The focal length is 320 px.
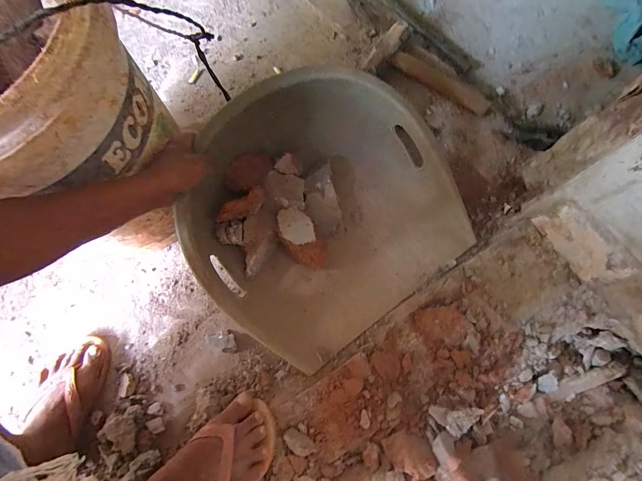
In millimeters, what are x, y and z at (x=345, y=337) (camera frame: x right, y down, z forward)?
(39, 154, 510)

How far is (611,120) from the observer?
15.33 inches

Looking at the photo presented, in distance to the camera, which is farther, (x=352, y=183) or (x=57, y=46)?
(x=352, y=183)

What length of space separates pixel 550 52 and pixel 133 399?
1018 mm

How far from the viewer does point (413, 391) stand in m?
0.484

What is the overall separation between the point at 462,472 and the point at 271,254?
1.321ft

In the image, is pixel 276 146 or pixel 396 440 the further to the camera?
pixel 276 146

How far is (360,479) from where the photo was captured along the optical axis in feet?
1.482

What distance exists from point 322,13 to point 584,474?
0.920m

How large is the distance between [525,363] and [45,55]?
0.685m

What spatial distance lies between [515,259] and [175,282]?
0.581 metres

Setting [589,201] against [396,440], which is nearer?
[589,201]

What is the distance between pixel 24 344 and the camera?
562 millimetres

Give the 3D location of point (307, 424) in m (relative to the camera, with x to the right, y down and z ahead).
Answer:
(-0.020, 0.274, 0.479)

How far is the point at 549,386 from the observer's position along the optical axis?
48.2 cm

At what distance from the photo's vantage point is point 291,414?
1.567 ft

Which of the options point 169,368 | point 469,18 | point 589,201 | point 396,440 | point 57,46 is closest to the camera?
point 57,46

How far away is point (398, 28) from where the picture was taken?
0.622m

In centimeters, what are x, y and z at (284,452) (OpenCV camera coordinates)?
(-5.3, 30.7, 46.5)

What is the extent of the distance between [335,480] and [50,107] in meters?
0.560

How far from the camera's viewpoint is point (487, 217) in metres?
0.572

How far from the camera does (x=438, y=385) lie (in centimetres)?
48.3

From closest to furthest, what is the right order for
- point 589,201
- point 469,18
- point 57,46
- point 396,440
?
point 57,46
point 589,201
point 396,440
point 469,18
